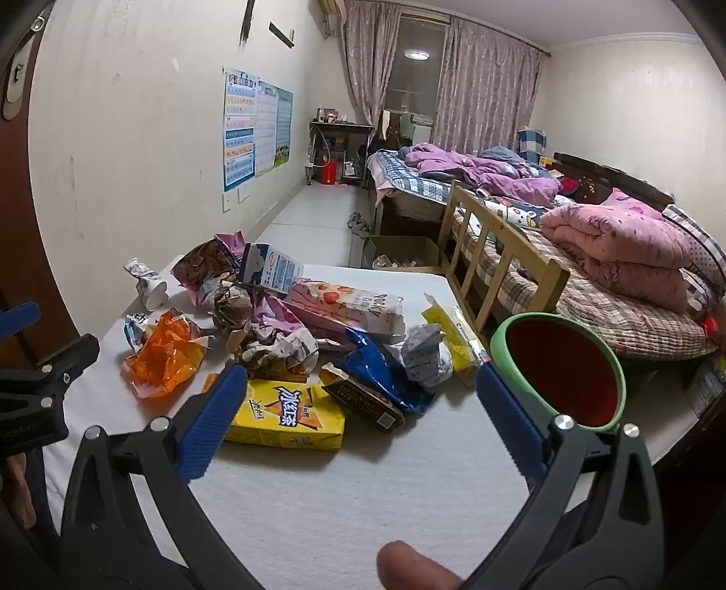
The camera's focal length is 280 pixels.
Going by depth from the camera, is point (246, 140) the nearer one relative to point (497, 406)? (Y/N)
N
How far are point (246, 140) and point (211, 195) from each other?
438 mm
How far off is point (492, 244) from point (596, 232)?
410 mm
